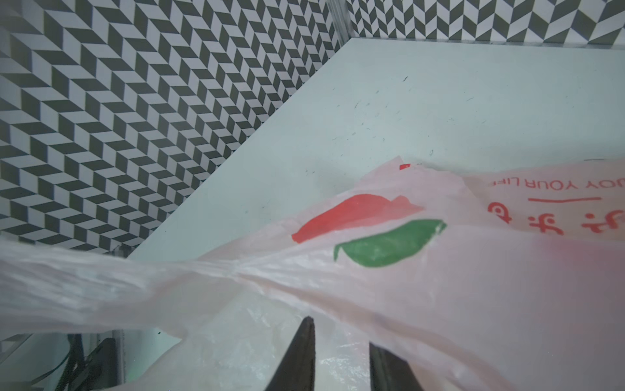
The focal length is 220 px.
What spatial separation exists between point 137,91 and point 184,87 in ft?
0.239

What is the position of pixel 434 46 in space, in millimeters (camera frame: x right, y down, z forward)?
(183, -238, 366)

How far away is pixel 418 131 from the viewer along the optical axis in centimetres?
29.2

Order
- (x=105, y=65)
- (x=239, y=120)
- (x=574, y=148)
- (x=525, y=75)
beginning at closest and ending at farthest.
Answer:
(x=574, y=148)
(x=525, y=75)
(x=105, y=65)
(x=239, y=120)

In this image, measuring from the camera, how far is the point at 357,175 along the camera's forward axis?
29.4cm

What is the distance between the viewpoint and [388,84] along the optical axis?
0.364m

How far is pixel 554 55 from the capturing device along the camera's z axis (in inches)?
10.76

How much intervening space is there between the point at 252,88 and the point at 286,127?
0.162 m

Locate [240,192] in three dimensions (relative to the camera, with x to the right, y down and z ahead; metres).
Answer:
(-0.144, -0.009, 0.374)

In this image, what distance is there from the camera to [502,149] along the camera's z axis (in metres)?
0.236

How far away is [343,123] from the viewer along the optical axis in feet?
1.181

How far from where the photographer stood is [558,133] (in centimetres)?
22.2

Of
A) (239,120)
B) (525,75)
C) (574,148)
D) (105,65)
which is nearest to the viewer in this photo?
(574,148)

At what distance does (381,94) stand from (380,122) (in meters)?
0.063

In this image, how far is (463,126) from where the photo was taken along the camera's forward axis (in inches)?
10.61

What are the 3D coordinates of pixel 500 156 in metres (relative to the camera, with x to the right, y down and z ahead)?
(0.186, -0.043, 0.233)

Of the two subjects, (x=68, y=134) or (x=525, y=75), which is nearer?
(x=525, y=75)

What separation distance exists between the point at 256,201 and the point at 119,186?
30.3 centimetres

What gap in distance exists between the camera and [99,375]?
281mm

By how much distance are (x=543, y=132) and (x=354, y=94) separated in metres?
0.263

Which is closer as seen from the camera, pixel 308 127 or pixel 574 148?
pixel 574 148

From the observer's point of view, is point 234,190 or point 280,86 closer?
point 234,190

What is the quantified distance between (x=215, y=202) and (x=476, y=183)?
1.271 ft
